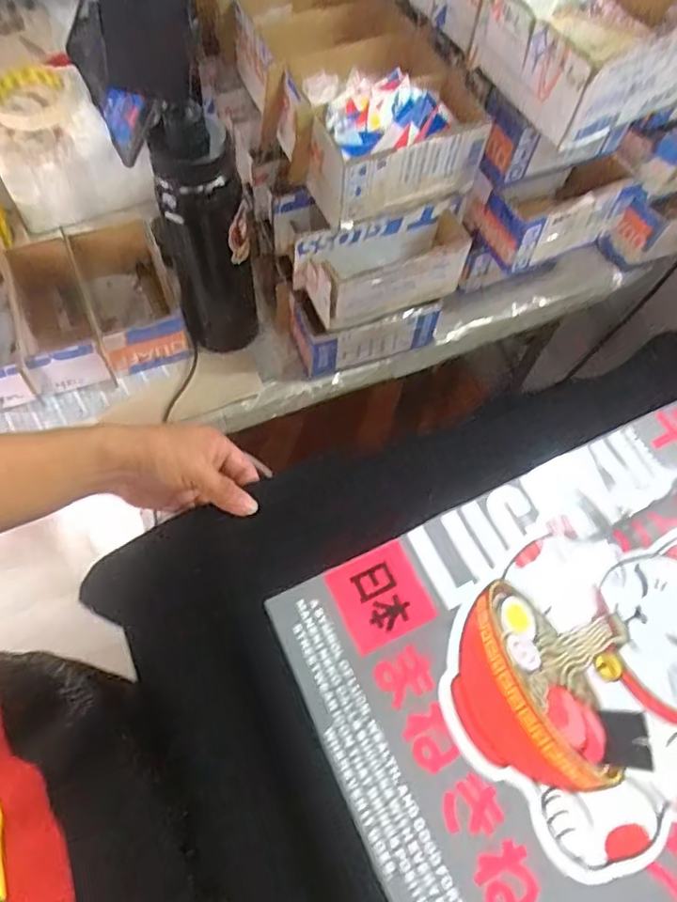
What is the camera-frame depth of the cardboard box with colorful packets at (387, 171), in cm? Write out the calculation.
Edge pixels: (305, 185), (489, 121)
Physical span across the view ≈ 18.6 cm
Span in pixels = √((489 - 305)² + (185 - 121)²) = 195 px
Focal length ≈ 590 px
Depth = focal length × physical span / span in pixels = 590 × 18.6 / 195 = 56.3 cm
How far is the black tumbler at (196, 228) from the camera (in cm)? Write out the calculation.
Edge pixels: (181, 105), (237, 351)
Physical span across the view ≈ 25.4 cm
Span in pixels = √((237 - 181)² + (351 - 105)²) = 252 px
Depth = focal length × physical span / span in pixels = 590 × 25.4 / 252 = 59.5 cm
